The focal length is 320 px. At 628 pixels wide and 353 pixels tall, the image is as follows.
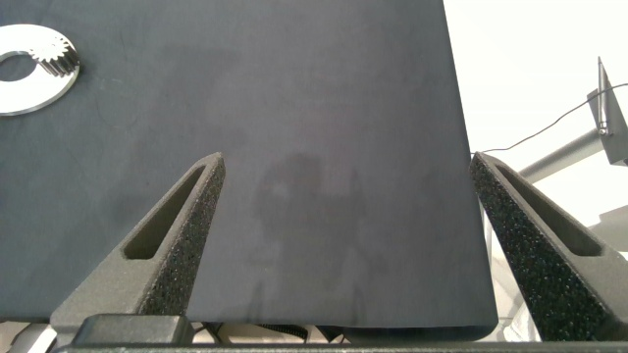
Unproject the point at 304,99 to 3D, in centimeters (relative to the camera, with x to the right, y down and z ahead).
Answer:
(-1.9, -10.7, 44.1)

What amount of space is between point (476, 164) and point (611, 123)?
2.215 feet

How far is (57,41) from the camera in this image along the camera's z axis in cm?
39.3

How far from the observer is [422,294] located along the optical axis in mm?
359

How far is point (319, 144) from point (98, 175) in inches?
10.41

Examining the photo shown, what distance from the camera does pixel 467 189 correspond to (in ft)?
1.368

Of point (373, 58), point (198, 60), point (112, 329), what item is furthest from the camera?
point (373, 58)

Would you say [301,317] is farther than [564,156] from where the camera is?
No

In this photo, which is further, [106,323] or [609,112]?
[609,112]

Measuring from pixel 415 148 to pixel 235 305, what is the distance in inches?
11.62

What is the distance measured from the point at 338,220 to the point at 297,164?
0.086 m

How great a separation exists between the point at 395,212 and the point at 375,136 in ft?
0.351

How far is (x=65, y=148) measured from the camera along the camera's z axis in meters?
0.375

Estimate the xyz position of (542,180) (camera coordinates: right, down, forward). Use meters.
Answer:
(0.554, 0.010, 0.784)

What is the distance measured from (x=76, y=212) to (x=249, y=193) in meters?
0.189

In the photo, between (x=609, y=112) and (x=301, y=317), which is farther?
(x=609, y=112)

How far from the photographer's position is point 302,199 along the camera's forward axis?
15.20 inches

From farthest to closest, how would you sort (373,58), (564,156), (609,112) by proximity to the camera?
(564,156) → (609,112) → (373,58)

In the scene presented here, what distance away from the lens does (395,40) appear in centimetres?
50.6

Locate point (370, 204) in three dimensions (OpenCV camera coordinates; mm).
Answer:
(64, 34, 393)

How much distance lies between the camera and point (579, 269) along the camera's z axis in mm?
73

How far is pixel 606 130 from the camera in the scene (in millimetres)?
595

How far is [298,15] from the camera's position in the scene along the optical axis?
0.503 m
